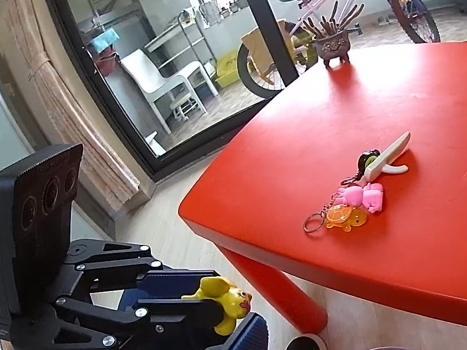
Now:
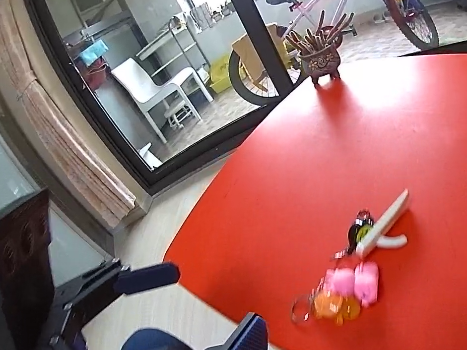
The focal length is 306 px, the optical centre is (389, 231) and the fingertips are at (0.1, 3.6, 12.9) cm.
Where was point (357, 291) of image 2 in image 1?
[365, 202]
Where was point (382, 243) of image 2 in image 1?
[387, 169]
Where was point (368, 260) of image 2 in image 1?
[375, 182]
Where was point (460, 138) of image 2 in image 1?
[458, 101]
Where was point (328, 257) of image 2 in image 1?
[339, 183]
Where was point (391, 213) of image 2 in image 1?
[396, 146]
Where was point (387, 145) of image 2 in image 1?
[392, 107]
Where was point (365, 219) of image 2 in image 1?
[372, 152]
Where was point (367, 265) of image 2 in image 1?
[374, 185]
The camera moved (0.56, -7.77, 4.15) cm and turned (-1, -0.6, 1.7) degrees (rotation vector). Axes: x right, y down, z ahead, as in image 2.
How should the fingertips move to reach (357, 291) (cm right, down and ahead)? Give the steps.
Match in image 1: (365, 202)
Lens distortion: small
Corrected for the turn = (365, 202) rotated by (1, 0.6, -1.7) degrees = (367, 197)
Shift in y = 197 - 291 = -94 px
Pixels from centre = 197 - 231 = -34 px
Depth = (focal length × move down - pixels from centre × move ahead) / shift = (306 × (-7.77) - (-34) × 4.15) / (-94) = (-2377.62 - (-141.1)) / (-94) = -2236.52 / (-94) = 23.8 cm
Right of the camera = (x - centre x) × depth / focal length = (357 - 389) × 23.8 / 306 = -2.5 cm
Down from the camera = (y - centre y) × depth / focal length = (291 - 231) × 23.8 / 306 = 4.7 cm
Offset = (right, down, depth) - fingertips = (-2.5, 4.7, 23.8) - (0.1, 3.6, 12.9) = (-2.6, 1.1, 10.9) cm
If I closed now, would that point be between the fingertips? no
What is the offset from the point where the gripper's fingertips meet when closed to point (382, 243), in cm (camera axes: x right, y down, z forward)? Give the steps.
Match in image 1: (387, 169)
Lens distortion: small
Corrected for the turn = (387, 169) rotated by (1, 0.6, -1.7) degrees = (388, 163)
Shift in y = 163 - 243 = -80 px
Pixels from centre = 163 - 231 = -68 px
Depth = (focal length × move down - pixels from centre × move ahead) / shift = (306 × (-7.77) - (-68) × 4.15) / (-80) = (-2377.62 - (-282.2)) / (-80) = -2095.42 / (-80) = 26.2 cm
Right of the camera = (x - centre x) × depth / focal length = (382 - 389) × 26.2 / 306 = -0.6 cm
Down from the camera = (y - centre y) × depth / focal length = (243 - 231) × 26.2 / 306 = 1.0 cm
Offset = (right, down, depth) - fingertips = (-0.6, 1.0, 26.2) - (0.1, 3.6, 12.9) = (-0.7, -2.6, 13.3) cm
If I closed now, would that point be between the fingertips? no
